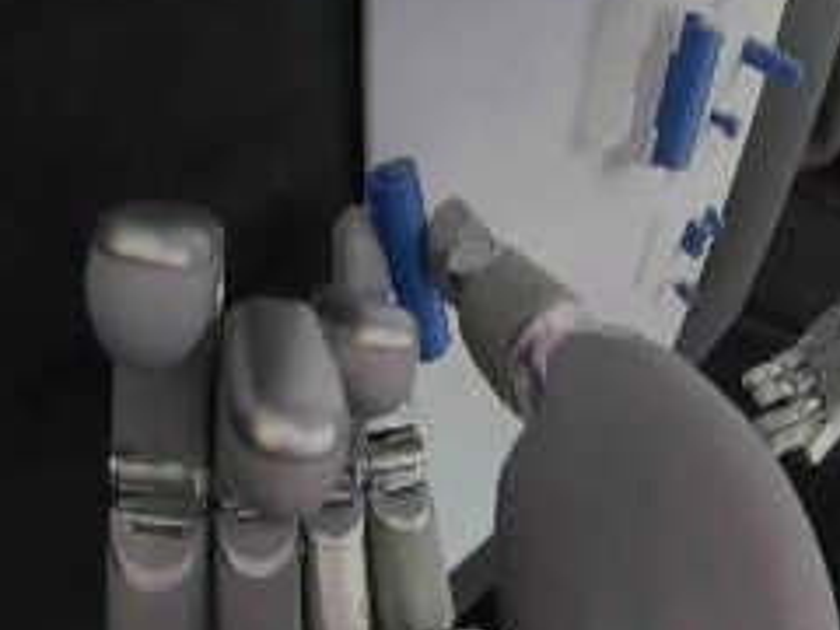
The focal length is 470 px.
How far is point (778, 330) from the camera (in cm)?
138.6
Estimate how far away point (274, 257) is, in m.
0.135
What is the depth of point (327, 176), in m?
0.133
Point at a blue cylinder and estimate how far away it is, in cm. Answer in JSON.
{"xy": [680, 120], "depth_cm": 19.4}
